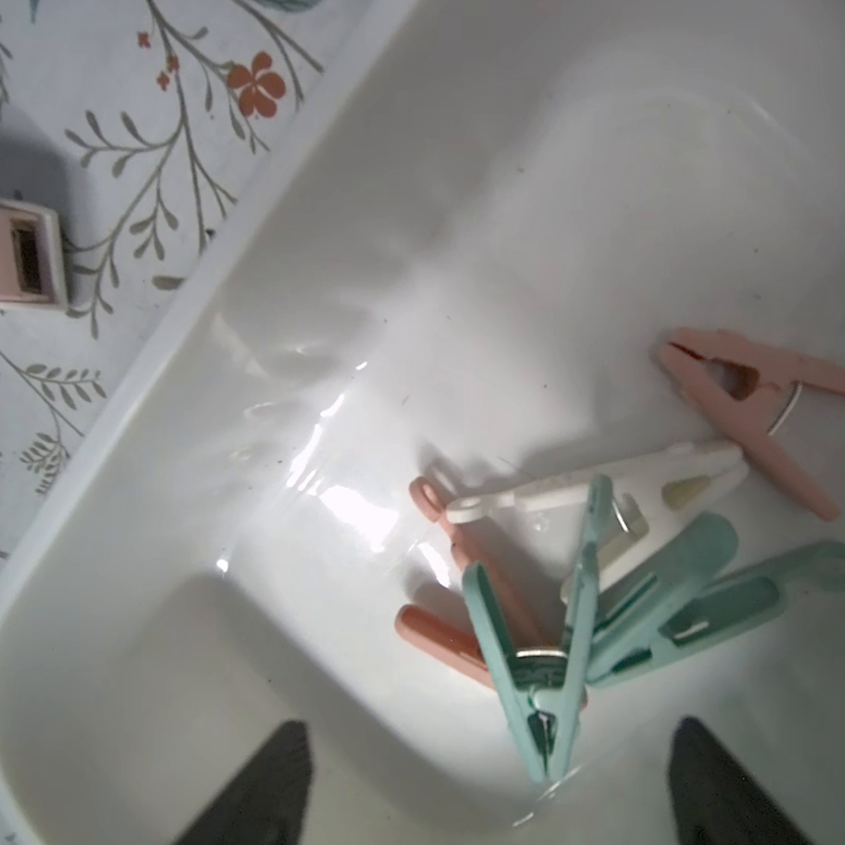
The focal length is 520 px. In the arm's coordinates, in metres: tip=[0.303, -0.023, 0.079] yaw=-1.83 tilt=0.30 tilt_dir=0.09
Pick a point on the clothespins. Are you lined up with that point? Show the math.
Clothespins: at (582, 601)
Spot straight below the gripper: (504, 632)
Error right in the image: about 0.020 m
Error up in the image: about 0.008 m
Image right, in the arm's axes = (cos(yaw), sin(yaw)) = (cos(-1.83), sin(-1.83)) = (-0.256, -0.967)
Image up, in the arm's axes = (-sin(yaw), cos(yaw)) = (0.967, -0.256)
Move = error right * image right + error up * image up = 0.020 * (-0.256, -0.967) + 0.008 * (0.967, -0.256) = (0.003, -0.021) m
Target = tip + move = (0.303, -0.023) + (0.003, -0.021) = (0.306, -0.044) m
Length of the move = sqrt(0.003^2 + (-0.021)^2) = 0.021 m
Lined up (within 0.02 m)? 0.021 >= 0.02, so no
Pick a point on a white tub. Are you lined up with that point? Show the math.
White tub: at (550, 190)
Spot straight below the gripper: (504, 632)
Error right in the image: about 0.010 m
Error up in the image: about 0.104 m
Image right, in the arm's axes = (cos(yaw), sin(yaw)) = (cos(-1.83), sin(-1.83)) = (-0.256, -0.967)
Image up, in the arm's axes = (-sin(yaw), cos(yaw)) = (0.967, -0.256)
Move = error right * image right + error up * image up = 0.010 * (-0.256, -0.967) + 0.104 * (0.967, -0.256) = (0.098, -0.036) m
Target = tip + move = (0.303, -0.023) + (0.098, -0.036) = (0.401, -0.059) m
Length of the move = sqrt(0.098^2 + (-0.036)^2) = 0.104 m
Lined up (within 0.02 m)? 0.104 >= 0.02, so no
